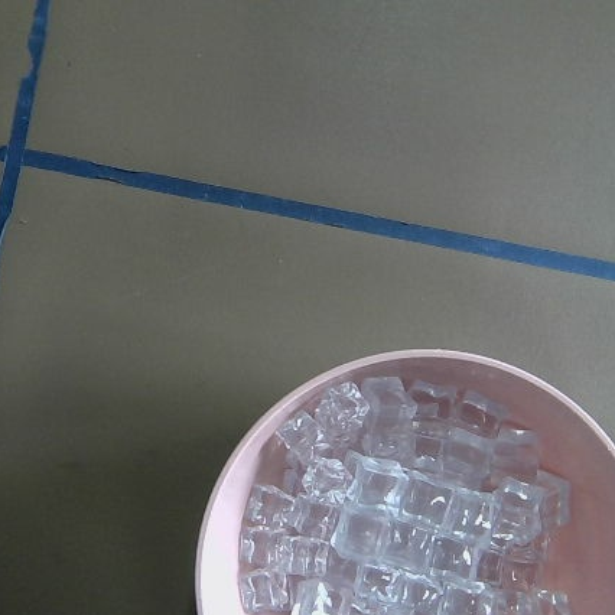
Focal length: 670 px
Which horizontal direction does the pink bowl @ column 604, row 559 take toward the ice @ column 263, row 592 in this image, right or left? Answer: left
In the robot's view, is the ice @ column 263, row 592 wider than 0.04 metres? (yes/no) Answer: no
